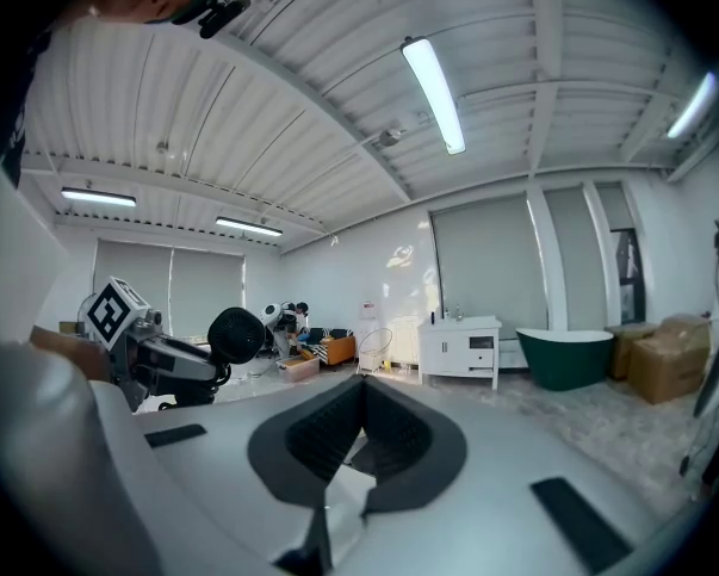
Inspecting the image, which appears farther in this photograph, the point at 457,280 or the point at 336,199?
the point at 336,199

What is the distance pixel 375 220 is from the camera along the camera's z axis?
320.5cm

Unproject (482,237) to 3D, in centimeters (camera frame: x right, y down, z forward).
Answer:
(178.5, -73.5, 226.4)

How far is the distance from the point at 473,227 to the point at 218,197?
3.729 m

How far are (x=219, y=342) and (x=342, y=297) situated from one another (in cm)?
334.4

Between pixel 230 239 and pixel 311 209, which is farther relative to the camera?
pixel 230 239

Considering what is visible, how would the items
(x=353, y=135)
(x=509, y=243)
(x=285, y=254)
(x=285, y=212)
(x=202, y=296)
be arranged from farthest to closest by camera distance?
1. (x=285, y=254)
2. (x=202, y=296)
3. (x=285, y=212)
4. (x=509, y=243)
5. (x=353, y=135)

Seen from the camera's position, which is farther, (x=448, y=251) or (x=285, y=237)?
(x=285, y=237)

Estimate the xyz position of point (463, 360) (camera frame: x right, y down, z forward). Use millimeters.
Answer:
(1227, 865, 1865)

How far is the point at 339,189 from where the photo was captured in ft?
8.169

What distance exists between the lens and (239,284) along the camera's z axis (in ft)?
13.166

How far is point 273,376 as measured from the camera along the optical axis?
8.776ft

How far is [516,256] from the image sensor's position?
6.504ft

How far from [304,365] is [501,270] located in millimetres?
3221

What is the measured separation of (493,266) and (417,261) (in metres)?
1.117

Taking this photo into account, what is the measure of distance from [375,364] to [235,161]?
3416 mm

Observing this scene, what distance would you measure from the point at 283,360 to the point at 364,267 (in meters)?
2.117

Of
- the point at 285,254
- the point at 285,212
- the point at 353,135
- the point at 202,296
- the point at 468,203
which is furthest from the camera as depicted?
the point at 285,254

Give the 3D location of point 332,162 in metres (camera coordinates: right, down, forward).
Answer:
(-0.333, -1.490, 1.884)

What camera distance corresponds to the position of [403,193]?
2.409m

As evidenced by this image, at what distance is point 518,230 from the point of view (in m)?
1.965

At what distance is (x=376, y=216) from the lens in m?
3.191

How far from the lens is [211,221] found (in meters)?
2.823
